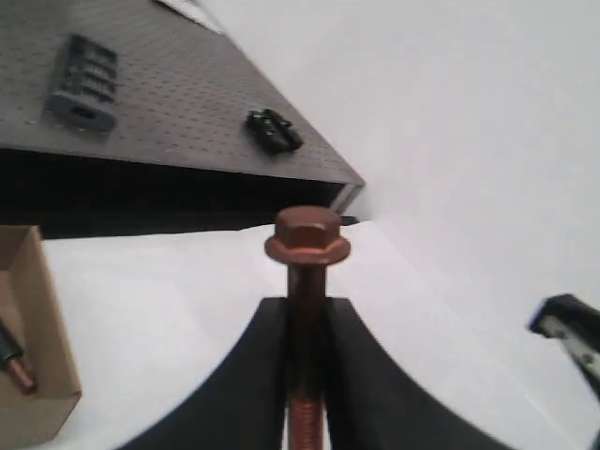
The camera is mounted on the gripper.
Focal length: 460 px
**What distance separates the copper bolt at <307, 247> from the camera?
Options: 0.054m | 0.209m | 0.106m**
0.106m

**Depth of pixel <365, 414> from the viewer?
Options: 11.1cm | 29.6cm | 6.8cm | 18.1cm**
6.8cm

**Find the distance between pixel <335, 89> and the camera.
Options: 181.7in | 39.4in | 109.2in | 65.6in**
39.4in

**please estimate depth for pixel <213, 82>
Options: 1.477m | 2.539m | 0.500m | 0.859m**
0.859m

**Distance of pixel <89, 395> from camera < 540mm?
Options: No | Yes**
Yes

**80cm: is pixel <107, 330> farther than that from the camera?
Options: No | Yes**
No

